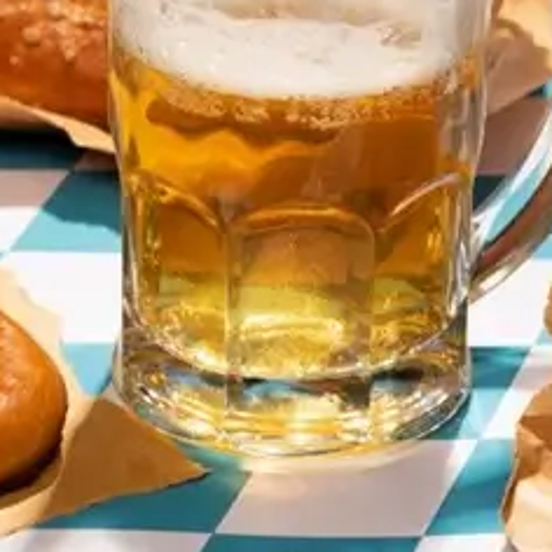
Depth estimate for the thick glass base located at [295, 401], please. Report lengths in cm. 109.4 centimeters
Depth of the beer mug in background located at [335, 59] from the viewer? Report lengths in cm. 105.9 centimeters
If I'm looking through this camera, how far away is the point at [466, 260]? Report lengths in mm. 1102 millimeters
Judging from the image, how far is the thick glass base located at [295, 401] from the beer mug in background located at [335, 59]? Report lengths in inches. 3.1 inches
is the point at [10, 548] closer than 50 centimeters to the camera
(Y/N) N
